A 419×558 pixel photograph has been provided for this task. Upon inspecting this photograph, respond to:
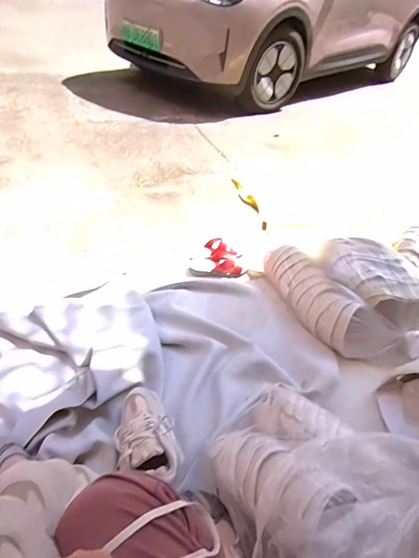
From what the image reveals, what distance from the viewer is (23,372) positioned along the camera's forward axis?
964 mm

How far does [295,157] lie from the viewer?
7.402 feet

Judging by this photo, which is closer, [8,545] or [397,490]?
[8,545]

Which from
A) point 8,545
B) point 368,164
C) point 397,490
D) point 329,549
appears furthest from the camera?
point 368,164

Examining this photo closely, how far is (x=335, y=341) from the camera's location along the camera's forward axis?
104.4cm

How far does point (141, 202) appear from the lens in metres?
1.74

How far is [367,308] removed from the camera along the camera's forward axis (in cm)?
104.8

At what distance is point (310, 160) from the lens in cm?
222.5

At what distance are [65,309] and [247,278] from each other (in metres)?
0.64

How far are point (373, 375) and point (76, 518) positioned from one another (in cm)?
90.4

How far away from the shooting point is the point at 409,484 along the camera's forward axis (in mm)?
659

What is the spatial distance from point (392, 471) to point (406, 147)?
2.10 m

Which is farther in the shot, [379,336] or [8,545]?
[379,336]

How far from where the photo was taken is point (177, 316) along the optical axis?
1099 mm

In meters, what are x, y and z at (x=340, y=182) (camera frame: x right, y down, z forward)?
(0.776, -0.574, 2.091)

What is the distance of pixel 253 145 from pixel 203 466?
6.941ft

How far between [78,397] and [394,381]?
84.7 centimetres

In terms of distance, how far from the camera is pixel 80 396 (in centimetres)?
83.5

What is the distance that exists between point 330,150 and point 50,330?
1956 millimetres

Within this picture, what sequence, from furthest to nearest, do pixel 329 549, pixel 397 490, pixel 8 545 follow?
pixel 397 490 → pixel 329 549 → pixel 8 545

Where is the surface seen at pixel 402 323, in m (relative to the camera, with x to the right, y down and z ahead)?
(0.569, 0.130, 1.037)

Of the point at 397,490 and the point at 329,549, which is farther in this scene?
the point at 397,490

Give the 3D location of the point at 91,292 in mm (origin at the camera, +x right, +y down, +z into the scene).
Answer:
(-401, 47, 1199)
